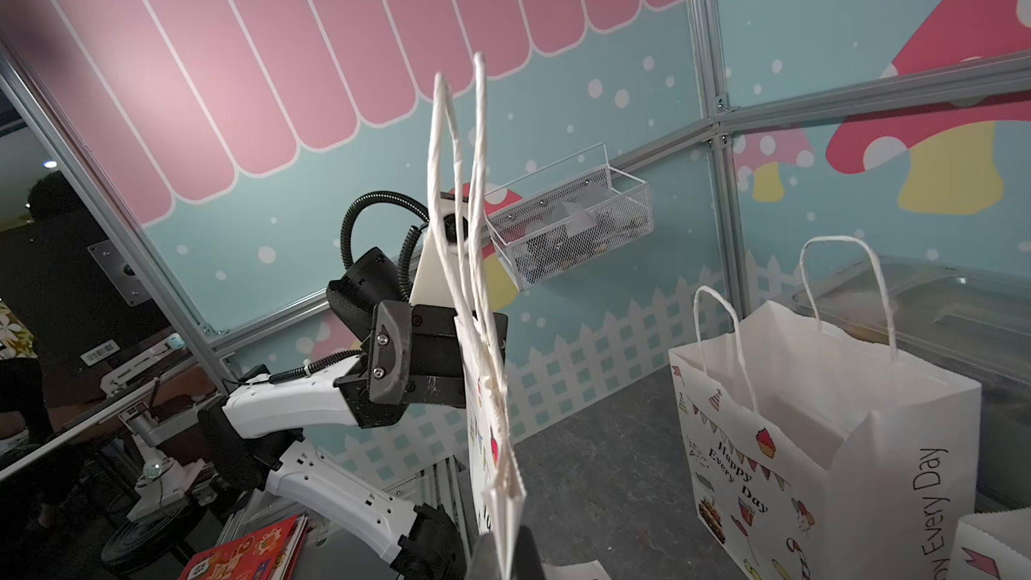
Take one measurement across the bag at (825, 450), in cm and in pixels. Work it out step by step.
Physical size ≈ 30.8 cm
Edges: (716, 538), (933, 365)
Size in pixels = sqrt((933 - 716)^2 + (538 - 365)^2) = 278 px
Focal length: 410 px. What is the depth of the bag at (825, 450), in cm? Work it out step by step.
Distance = focal length * physical size / size in pixels = 410 * 30.8 / 278 = 45.4 cm
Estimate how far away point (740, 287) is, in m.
0.909
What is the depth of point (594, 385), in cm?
94.8
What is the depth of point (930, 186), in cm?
52.5
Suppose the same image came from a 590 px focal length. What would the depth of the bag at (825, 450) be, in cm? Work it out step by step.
Distance = focal length * physical size / size in pixels = 590 * 30.8 / 278 = 65.4 cm
